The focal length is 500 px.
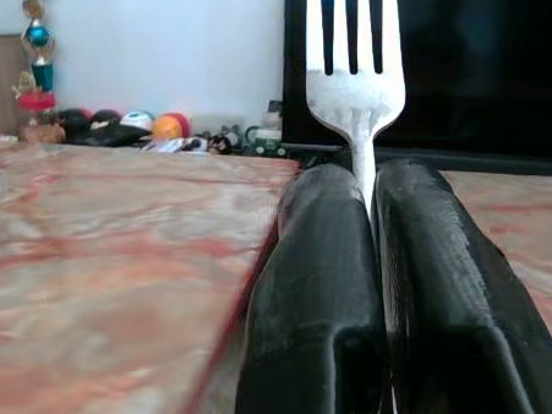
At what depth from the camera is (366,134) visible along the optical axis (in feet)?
0.353

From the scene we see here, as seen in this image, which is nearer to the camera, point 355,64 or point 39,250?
point 355,64

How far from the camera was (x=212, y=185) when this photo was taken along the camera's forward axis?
0.782 meters

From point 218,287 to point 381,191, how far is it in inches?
16.63

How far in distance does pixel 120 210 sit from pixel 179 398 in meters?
0.370

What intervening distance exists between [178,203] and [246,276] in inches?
8.88

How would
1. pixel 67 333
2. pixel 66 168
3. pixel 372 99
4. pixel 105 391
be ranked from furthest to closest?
pixel 66 168
pixel 67 333
pixel 105 391
pixel 372 99

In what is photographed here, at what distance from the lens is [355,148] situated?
106 mm

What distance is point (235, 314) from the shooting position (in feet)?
1.520

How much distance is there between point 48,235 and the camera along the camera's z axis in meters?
0.595

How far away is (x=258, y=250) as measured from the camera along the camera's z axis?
57.0 cm

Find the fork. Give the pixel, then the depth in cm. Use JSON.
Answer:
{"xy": [356, 97], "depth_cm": 11.2}

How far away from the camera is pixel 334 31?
12.4 centimetres

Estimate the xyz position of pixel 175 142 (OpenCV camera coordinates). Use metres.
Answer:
(-0.274, -0.176, 1.367)

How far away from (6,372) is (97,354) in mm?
64

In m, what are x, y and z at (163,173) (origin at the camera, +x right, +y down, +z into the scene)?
(-0.189, -0.057, 0.843)

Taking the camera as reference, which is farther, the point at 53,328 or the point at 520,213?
the point at 520,213

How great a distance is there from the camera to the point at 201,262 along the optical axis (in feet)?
1.770
